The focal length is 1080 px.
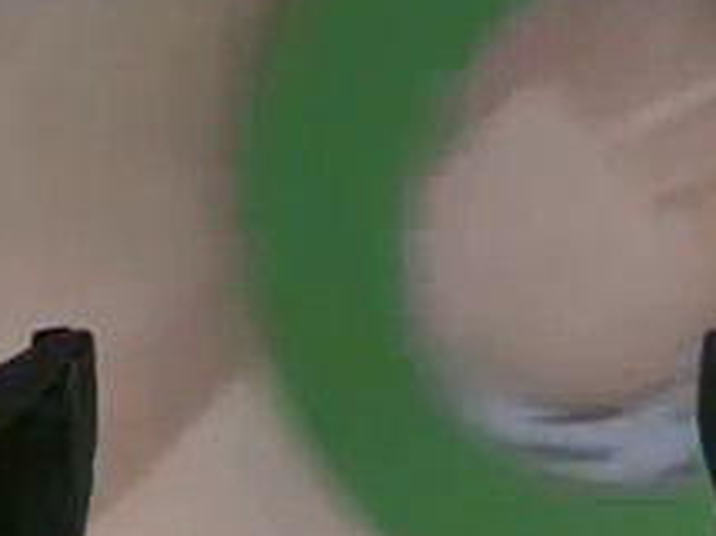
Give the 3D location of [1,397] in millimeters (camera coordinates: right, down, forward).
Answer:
(-29, 11, 88)

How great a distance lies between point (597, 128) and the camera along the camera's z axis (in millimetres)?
165

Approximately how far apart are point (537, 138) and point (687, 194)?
2.8 cm

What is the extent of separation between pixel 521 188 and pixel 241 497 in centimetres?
6.5

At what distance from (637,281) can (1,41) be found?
0.10m

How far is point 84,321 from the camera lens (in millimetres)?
156

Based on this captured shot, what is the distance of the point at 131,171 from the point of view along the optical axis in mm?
150

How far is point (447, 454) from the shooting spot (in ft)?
0.49

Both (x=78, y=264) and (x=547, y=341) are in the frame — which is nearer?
(x=78, y=264)

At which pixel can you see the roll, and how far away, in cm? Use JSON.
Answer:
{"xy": [671, 174], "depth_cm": 17.1}

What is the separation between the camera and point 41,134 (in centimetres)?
14.5

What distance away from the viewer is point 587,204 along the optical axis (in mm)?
169

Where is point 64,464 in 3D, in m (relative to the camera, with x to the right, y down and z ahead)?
(-0.026, 0.017, 0.095)

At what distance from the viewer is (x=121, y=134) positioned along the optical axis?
14.8 cm

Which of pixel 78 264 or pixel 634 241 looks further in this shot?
pixel 634 241

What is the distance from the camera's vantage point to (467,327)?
0.17 meters

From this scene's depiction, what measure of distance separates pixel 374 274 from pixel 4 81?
0.184ft
